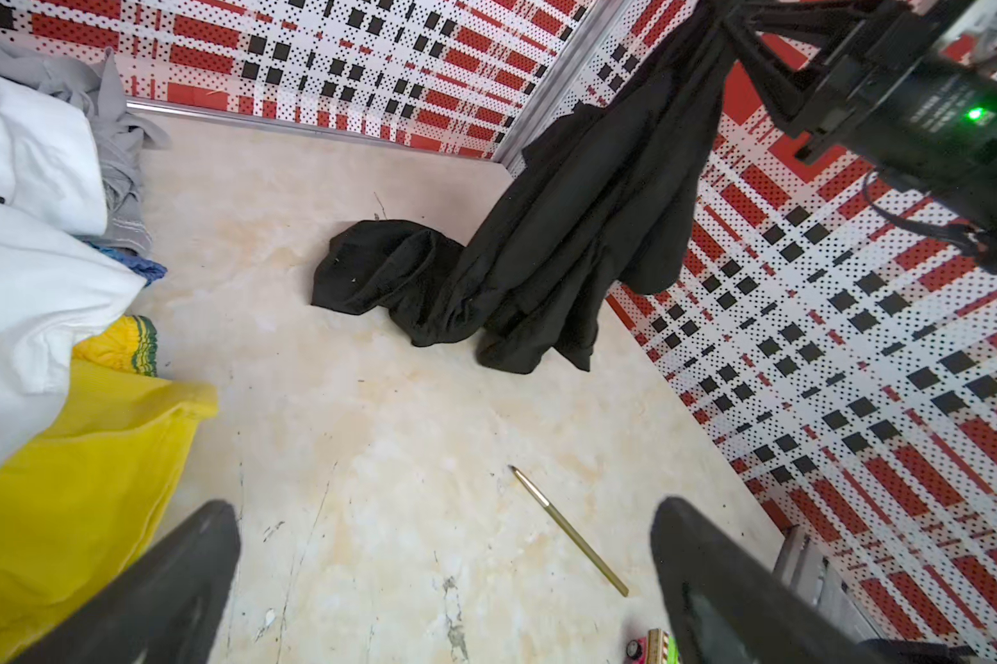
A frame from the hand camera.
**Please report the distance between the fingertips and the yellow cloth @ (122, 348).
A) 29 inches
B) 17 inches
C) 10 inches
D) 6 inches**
C)

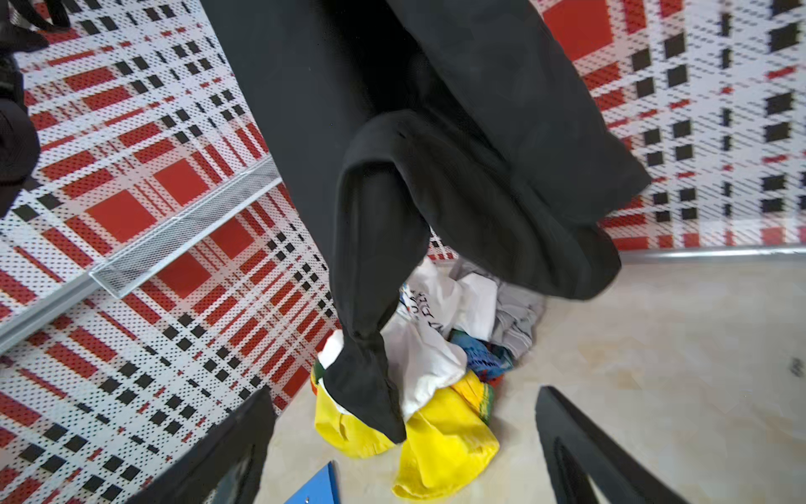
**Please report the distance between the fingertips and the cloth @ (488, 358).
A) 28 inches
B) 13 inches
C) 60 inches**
B)

